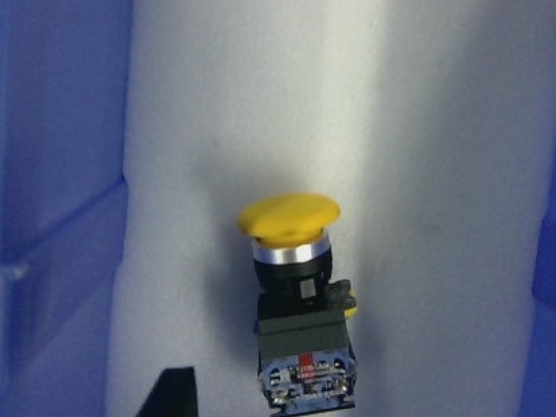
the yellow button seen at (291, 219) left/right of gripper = left
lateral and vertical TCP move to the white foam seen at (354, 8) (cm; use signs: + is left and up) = [+0.6, +10.4]
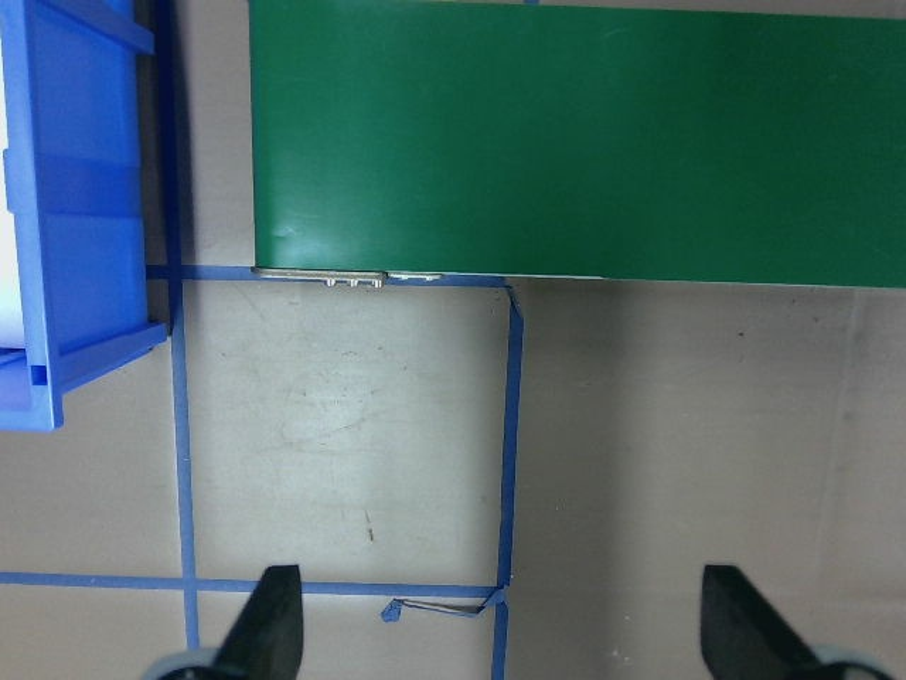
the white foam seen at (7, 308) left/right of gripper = left
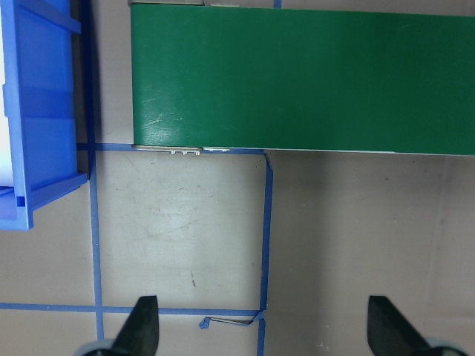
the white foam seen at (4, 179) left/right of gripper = left
